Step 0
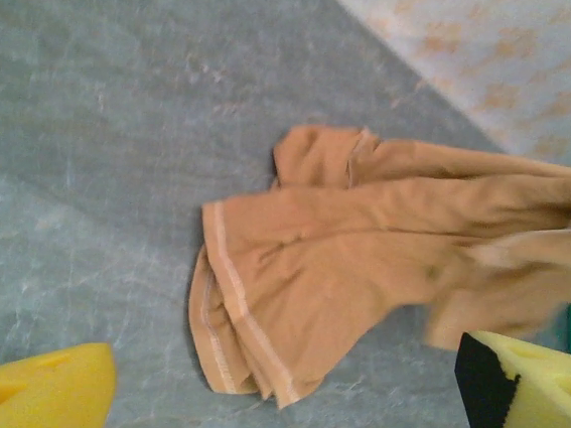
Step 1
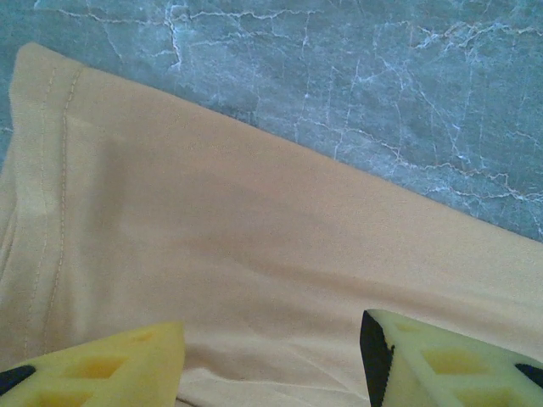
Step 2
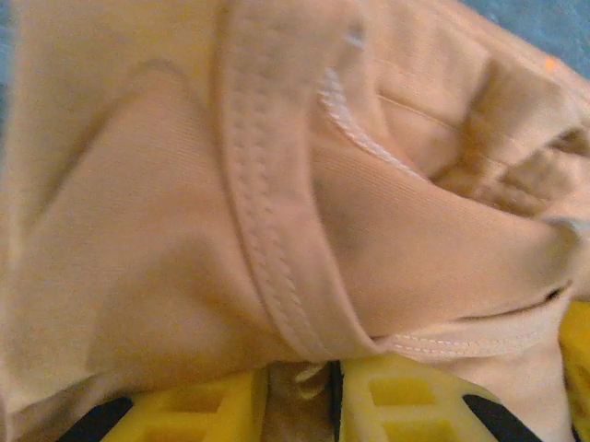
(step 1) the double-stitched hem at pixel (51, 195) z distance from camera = 124 mm
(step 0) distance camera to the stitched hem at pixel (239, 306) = 297 mm
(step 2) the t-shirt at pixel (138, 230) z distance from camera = 72 mm
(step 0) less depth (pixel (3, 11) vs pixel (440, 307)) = Pixel (3, 11)
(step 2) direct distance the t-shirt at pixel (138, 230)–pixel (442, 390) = 66 mm
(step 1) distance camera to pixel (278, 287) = 145 mm
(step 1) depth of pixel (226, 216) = 134 mm
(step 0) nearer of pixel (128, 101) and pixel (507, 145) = Pixel (128, 101)
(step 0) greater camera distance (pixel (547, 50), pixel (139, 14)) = Pixel (547, 50)
